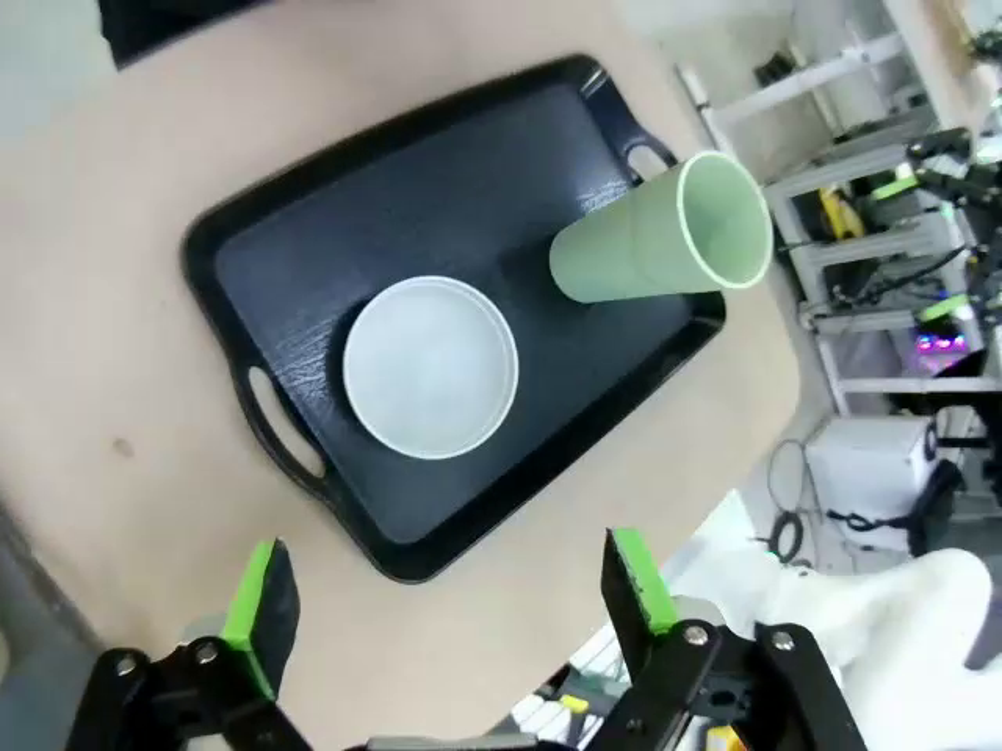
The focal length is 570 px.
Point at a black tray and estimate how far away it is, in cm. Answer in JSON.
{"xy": [461, 188], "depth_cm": 41.6}
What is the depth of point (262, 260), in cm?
35.6
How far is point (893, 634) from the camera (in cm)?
41.9
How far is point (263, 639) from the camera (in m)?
0.105
